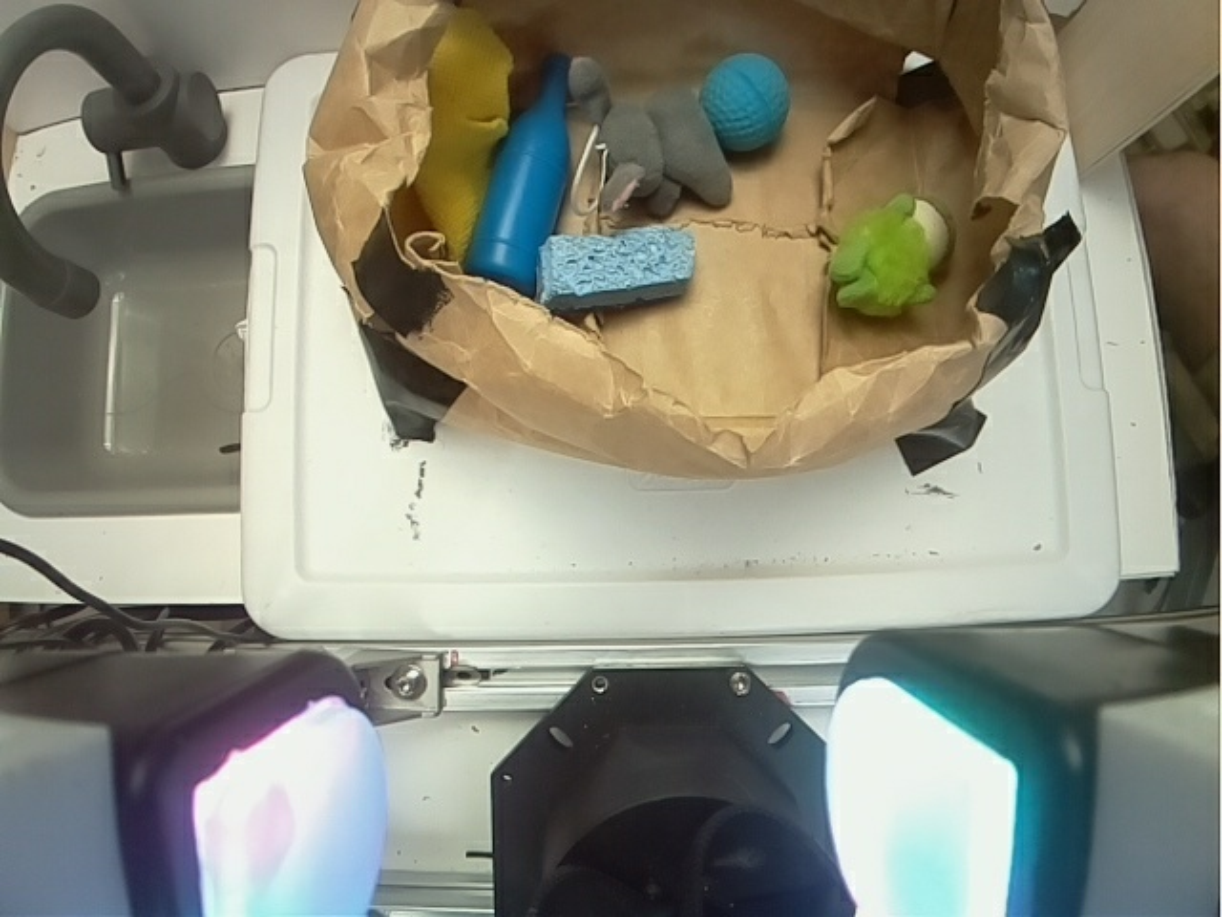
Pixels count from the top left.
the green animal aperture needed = 4.2cm
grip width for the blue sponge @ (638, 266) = 2.9cm
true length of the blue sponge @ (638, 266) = 6.7cm
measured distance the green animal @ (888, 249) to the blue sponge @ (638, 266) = 10.3cm
